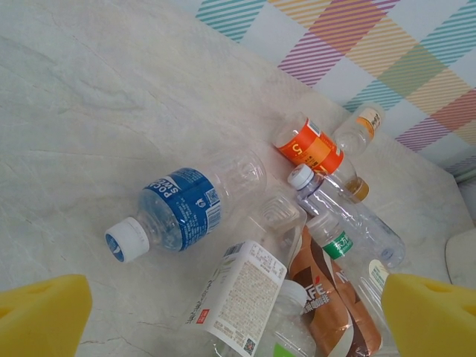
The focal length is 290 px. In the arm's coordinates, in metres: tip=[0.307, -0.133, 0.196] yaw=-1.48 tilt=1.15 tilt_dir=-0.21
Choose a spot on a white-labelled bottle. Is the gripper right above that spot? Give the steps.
White-labelled bottle: at (238, 305)
Going straight down, the gripper lands at: (107, 341)
Gap right in the image ≈ 0.069 m
Gap up in the image ≈ 0.021 m
Image right, in the arm's axes = (cos(yaw), sin(yaw)) = (cos(-1.48), sin(-1.48)) = (0.091, -0.996)
Image up, in the arm's axes = (-sin(yaw), cos(yaw)) = (0.996, 0.091)
Move = gap right * image right + gap up * image up = 0.069 * (0.091, -0.996) + 0.021 * (0.996, 0.091) = (0.027, -0.067) m
New position = tip + move = (0.307, -0.133) + (0.027, -0.067) = (0.334, -0.200) m
Distance to move = sqrt(0.027^2 + (-0.067)^2) = 0.072 m
Lined up (within 0.02 m)? 0.072 >= 0.02, so no
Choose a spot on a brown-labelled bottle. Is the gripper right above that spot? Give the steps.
Brown-labelled bottle: at (326, 309)
Going straight down, the gripper lands at: (107, 341)
Gap right in the image ≈ 0.180 m
Gap up in the image ≈ 0.031 m
Image right, in the arm's axes = (cos(yaw), sin(yaw)) = (cos(-1.48), sin(-1.48)) = (0.091, -0.996)
Image up, in the arm's axes = (-sin(yaw), cos(yaw)) = (0.996, 0.091)
Move = gap right * image right + gap up * image up = 0.180 * (0.091, -0.996) + 0.031 * (0.996, 0.091) = (0.047, -0.176) m
New position = tip + move = (0.307, -0.133) + (0.047, -0.176) = (0.354, -0.309) m
Distance to move = sqrt(0.047^2 + (-0.176)^2) = 0.182 m
Lined up (within 0.02 m)? 0.182 >= 0.02, so no
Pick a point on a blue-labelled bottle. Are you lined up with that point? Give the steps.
Blue-labelled bottle: at (182, 207)
Going straight down, the gripper lands at: (107, 341)
Gap right in the image ≈ 0.022 m
Gap up in the image ≈ 0.088 m
Image right, in the arm's axes = (cos(yaw), sin(yaw)) = (cos(-1.48), sin(-1.48)) = (0.091, -0.996)
Image up, in the arm's axes = (-sin(yaw), cos(yaw)) = (0.996, 0.091)
Move = gap right * image right + gap up * image up = 0.022 * (0.091, -0.996) + 0.088 * (0.996, 0.091) = (0.090, -0.014) m
New position = tip + move = (0.307, -0.133) + (0.090, -0.014) = (0.397, -0.147) m
Distance to move = sqrt(0.090^2 + (-0.014)^2) = 0.091 m
Lined up (within 0.02 m)? 0.091 >= 0.02, so no
